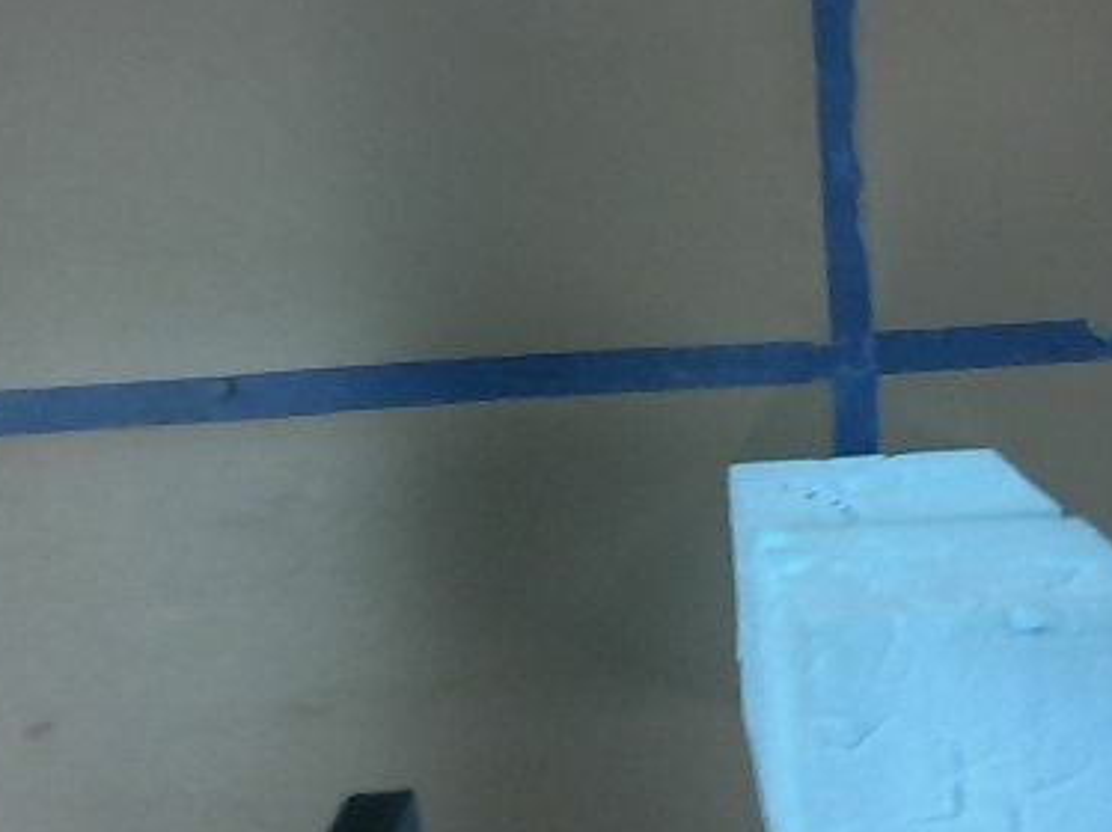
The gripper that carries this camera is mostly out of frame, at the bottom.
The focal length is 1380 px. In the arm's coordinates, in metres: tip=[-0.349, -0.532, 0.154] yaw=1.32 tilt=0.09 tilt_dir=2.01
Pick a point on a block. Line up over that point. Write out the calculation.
Block: pixel (964, 667)
Going straight down, the gripper lands at: (795, 706)
Offset right in the picture ≈ 0.024 m
Offset up in the picture ≈ 0.005 m
Picture right, in the arm's axes = (cos(yaw), sin(yaw)) = (cos(1.32), sin(1.32)) = (0.248, 0.969)
Picture up, in the arm's axes = (-sin(yaw), cos(yaw)) = (-0.969, 0.248)
Move = offset right × picture right + offset up × picture up = 0.024 × (0.248, 0.969) + 0.005 × (-0.969, 0.248) = (0.001, 0.024) m
Target = tip + move = (-0.349, -0.532) + (0.001, 0.024) = (-0.348, -0.508) m
Distance to move = √(0.001² + 0.024²) = 0.024 m
Lined up before the move (within 0.02 m)? 0.024 ≥ 0.02, so no
